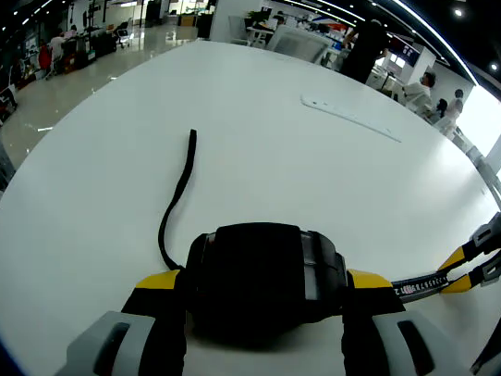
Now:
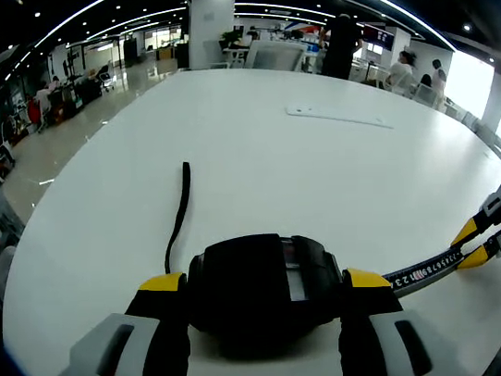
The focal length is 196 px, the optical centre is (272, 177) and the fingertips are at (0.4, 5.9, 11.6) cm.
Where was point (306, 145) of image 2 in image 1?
[315, 139]
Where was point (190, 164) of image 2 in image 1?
[197, 132]
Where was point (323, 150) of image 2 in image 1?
[331, 147]
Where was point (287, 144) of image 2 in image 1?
[298, 134]
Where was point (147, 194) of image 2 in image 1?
[149, 157]
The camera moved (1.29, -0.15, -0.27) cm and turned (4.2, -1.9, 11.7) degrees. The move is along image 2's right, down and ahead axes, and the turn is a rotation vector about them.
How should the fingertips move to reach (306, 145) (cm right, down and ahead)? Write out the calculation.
In image 1: (315, 139)
Lens distortion: small
Without the rotation = (315, 139) rotated by (-4.2, 1.9, -11.7) degrees = (314, 145)
Disparity in x = 314 - 306 = 8 px, too small to triangulate
Depth ≈ 30.3 cm
Right of the camera = (x - centre x) · depth / focal length = (306 - 272) · 30.3 / 196 = 5.3 cm
Down from the camera = (y - centre y) · depth / focal length = (145 - 177) · 30.3 / 196 = -4.9 cm
Offset = (right, down, depth) - fingertips = (5.3, -4.9, 30.3) - (0.4, 5.9, 11.6) = (4.9, -10.8, 18.7) cm
Between the fingers? no
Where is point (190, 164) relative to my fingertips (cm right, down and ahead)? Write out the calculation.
In image 1: (197, 132)
Lens distortion: small
Without the rotation = (197, 132) rotated by (-4.2, 1.9, -11.7) degrees = (199, 162)
Disparity in x = 199 - 190 = 9 px, too small to triangulate
Depth ≈ 25.3 cm
Right of the camera ≈ -11.2 cm
Down from the camera ≈ -1.8 cm
Offset = (right, down, depth) - fingertips = (-11.2, -1.8, 25.3) - (0.4, 5.9, 11.6) = (-11.6, -7.7, 13.7) cm
Between the fingers? no
